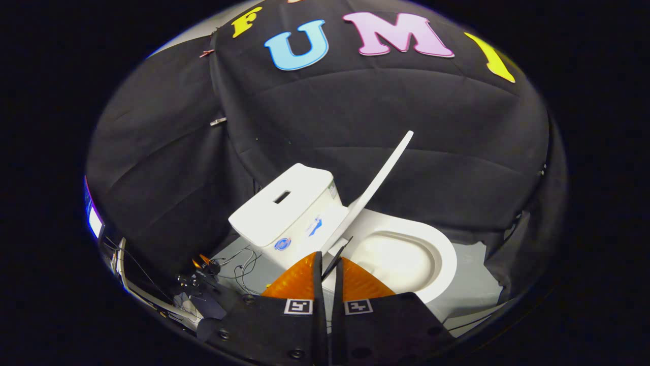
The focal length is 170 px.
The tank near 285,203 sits 47.8 centimeters from the camera.
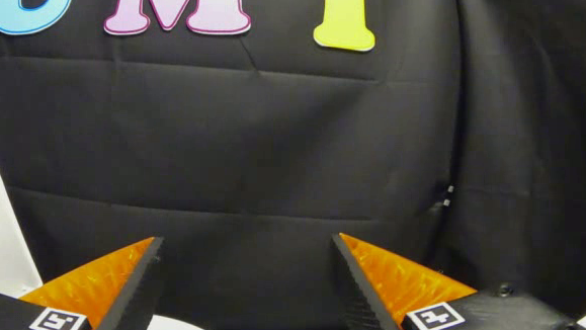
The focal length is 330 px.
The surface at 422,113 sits 75.6 centimeters from the camera.
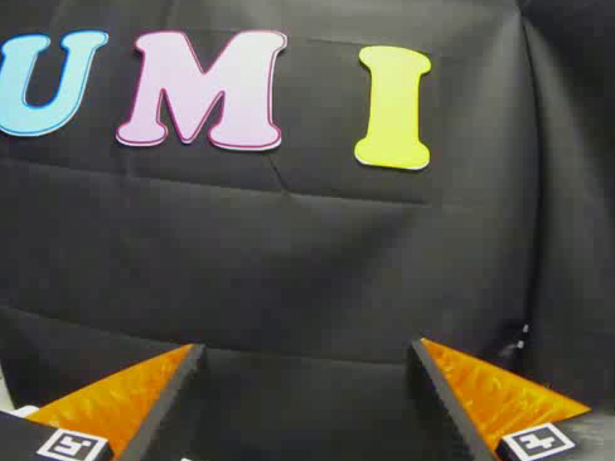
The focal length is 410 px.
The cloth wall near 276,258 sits 76.3 centimeters from the camera.
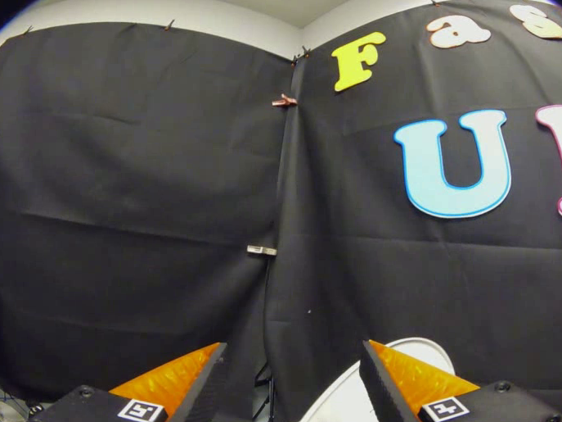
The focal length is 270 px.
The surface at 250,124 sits 106.4 centimeters from the camera.
